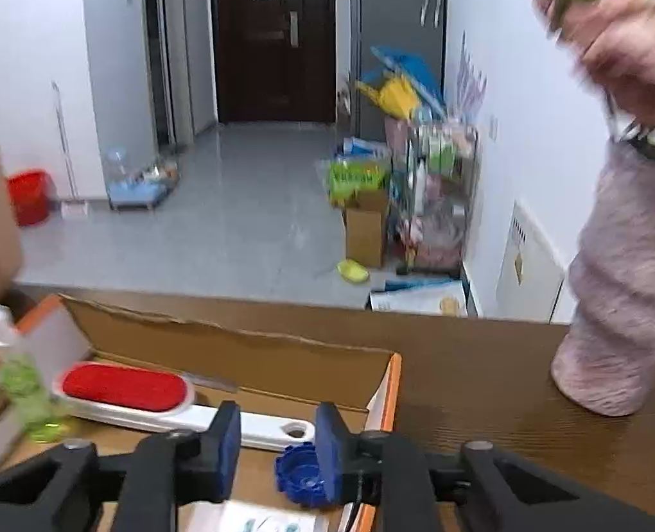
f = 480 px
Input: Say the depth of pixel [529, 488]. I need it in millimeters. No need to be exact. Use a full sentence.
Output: The scene depth at pixel [529, 488] is 76 mm.
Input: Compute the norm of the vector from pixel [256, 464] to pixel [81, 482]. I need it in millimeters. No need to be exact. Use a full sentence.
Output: Between pixel [256, 464] and pixel [81, 482], the distance is 289 mm.
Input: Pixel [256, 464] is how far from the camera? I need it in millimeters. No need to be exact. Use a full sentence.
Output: Looking through the camera, pixel [256, 464] is about 338 mm away.
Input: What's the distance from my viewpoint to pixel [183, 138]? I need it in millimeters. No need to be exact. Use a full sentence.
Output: From where the picture was taken, pixel [183, 138] is about 3843 mm away.
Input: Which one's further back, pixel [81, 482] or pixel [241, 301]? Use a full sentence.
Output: Checking pixel [81, 482] against pixel [241, 301], the farther from the camera turns out to be pixel [241, 301].
